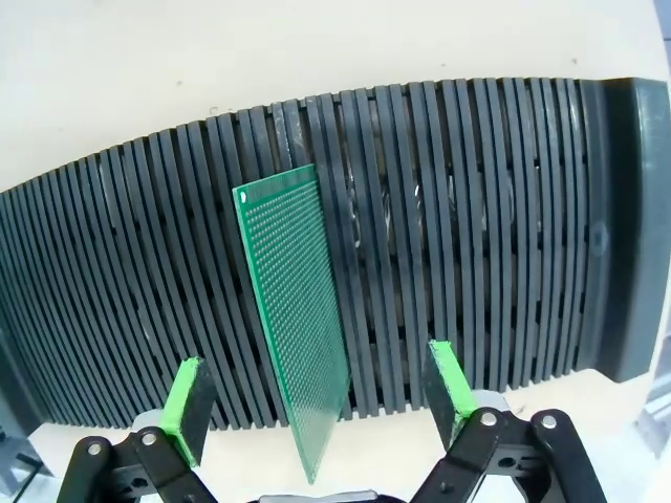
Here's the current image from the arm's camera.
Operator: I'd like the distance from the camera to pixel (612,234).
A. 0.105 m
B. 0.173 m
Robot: B. 0.173 m
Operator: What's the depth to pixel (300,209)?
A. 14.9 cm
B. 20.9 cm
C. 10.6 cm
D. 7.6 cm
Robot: A. 14.9 cm
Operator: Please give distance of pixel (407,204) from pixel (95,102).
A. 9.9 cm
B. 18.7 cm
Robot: B. 18.7 cm
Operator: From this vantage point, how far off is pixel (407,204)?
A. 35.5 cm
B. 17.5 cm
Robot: B. 17.5 cm
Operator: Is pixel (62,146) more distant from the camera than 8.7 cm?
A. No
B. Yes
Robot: B. Yes
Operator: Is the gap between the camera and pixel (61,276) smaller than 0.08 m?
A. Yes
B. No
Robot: B. No
